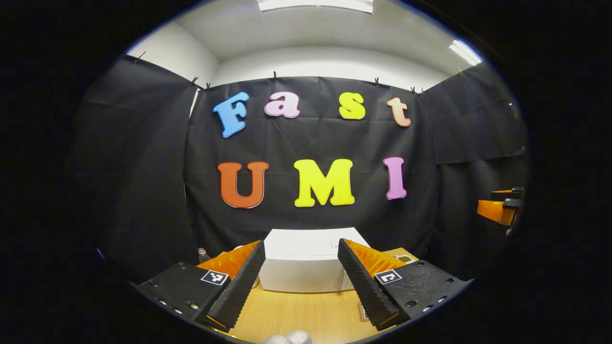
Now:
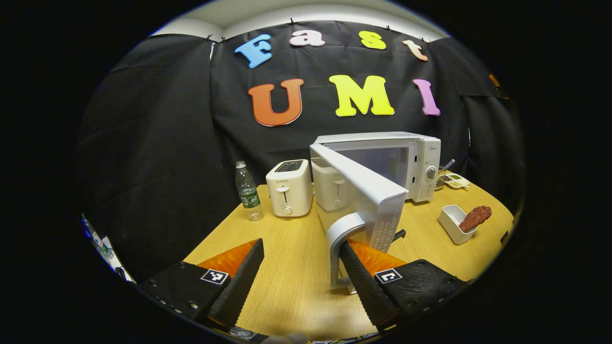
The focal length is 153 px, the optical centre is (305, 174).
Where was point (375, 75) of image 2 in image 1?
[343, 158]
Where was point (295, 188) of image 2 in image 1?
hidden
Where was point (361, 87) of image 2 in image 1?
[325, 174]
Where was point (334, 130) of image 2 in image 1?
[292, 219]
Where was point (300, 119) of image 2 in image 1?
[262, 205]
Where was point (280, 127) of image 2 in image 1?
[243, 209]
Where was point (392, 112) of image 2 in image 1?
[352, 201]
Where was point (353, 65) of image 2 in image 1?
[322, 145]
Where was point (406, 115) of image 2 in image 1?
[366, 202]
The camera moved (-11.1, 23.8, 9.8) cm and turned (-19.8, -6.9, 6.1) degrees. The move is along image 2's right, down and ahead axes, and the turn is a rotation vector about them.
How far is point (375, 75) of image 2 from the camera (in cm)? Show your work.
Same point in image 1: (343, 158)
Lens distortion: too large to triangulate
Depth by eye ~ 62.1 cm
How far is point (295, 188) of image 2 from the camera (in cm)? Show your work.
Same point in image 1: hidden, so can't triangulate
Depth by eye ~ 42.7 cm
